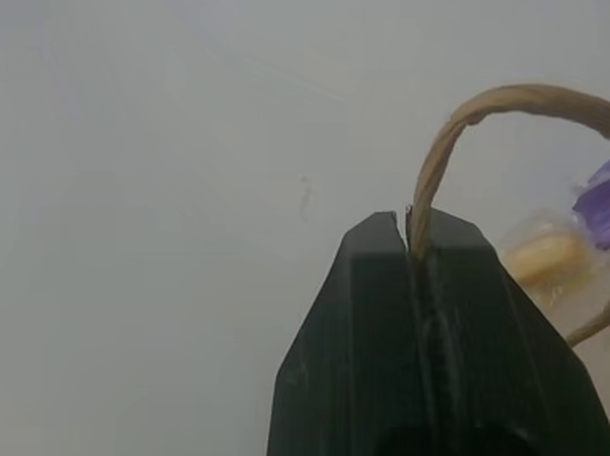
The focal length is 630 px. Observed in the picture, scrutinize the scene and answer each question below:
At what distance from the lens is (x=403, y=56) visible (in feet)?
2.58

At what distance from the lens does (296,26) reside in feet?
2.54

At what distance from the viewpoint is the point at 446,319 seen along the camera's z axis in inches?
2.59

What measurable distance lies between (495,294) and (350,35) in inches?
29.71

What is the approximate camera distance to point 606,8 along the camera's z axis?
86.1 cm

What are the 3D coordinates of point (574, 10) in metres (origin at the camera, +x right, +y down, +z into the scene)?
(0.377, -0.307, 0.844)

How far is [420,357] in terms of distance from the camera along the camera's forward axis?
6.6 centimetres

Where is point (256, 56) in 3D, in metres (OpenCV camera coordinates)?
(-0.059, -0.211, 0.768)

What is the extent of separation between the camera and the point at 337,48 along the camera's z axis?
2.550 ft

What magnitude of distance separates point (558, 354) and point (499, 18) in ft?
2.74

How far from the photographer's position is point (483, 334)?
6.4cm

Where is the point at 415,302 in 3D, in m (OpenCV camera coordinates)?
(0.013, 0.008, 0.071)

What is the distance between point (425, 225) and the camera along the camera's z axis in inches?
3.20

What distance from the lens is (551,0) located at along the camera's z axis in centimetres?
83.6
